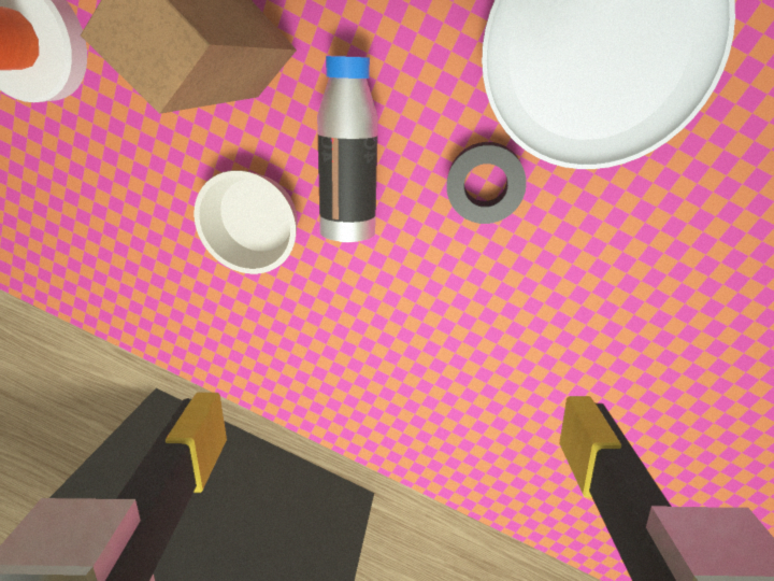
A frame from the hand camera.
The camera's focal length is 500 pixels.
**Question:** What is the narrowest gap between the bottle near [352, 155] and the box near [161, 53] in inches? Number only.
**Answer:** 1.1

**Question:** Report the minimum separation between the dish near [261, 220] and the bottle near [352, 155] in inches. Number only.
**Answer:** 0.8

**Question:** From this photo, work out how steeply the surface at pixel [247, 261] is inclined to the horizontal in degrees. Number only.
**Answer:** 75

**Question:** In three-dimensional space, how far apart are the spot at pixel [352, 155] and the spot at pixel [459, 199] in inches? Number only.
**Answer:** 3.4

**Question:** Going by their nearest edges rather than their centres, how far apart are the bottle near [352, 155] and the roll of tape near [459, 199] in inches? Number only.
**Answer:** 2.1

